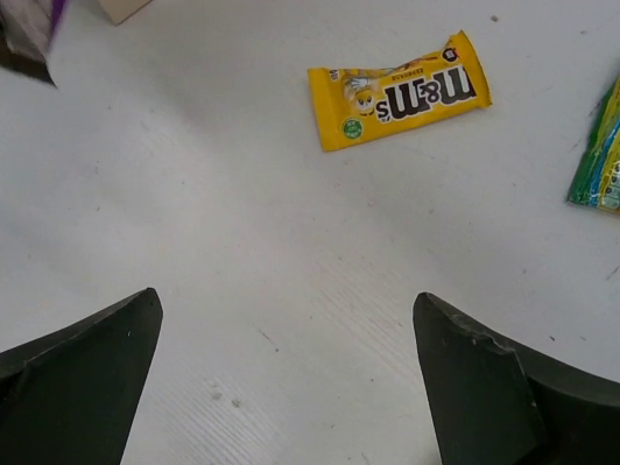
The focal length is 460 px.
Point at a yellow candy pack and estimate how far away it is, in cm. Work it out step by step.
Pixel: (364, 105)
Opposite edges: (316, 111), (482, 70)
Span in the image = √((482 - 316)² + (111 - 70)²) = 171 px
True span ≈ 13.3 cm
Depth = focal length · true span / span in the image = 460 · 13.3 / 171 = 35.8 cm
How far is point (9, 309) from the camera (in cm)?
35.6
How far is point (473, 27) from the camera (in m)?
0.38
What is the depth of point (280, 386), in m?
0.33
